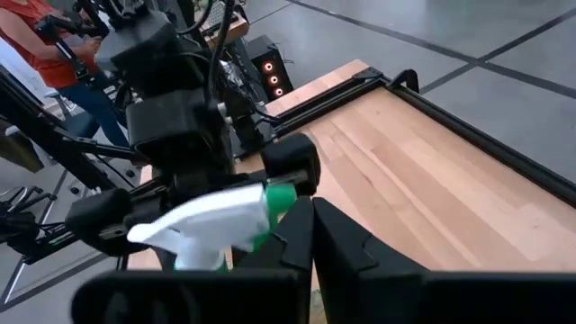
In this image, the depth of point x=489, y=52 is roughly 2027 mm.
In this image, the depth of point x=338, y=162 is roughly 600 mm.
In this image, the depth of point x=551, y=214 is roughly 386 mm.
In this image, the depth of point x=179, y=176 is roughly 218 mm.
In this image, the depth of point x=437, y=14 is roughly 2682 mm.
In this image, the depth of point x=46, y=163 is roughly 2132 mm.
